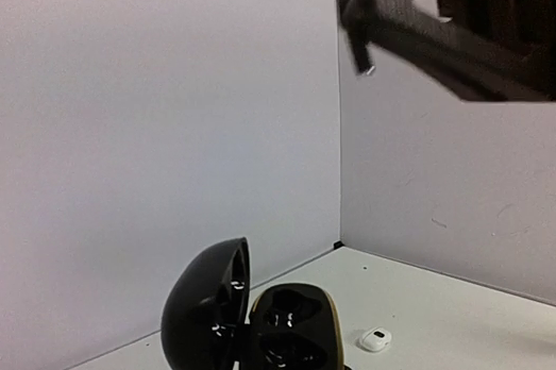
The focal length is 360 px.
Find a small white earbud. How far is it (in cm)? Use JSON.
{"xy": [375, 339], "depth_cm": 57.6}
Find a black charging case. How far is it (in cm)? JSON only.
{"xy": [288, 362], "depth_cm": 8.2}
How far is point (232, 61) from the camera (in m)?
0.663
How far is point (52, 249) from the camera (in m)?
0.488
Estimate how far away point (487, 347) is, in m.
0.548
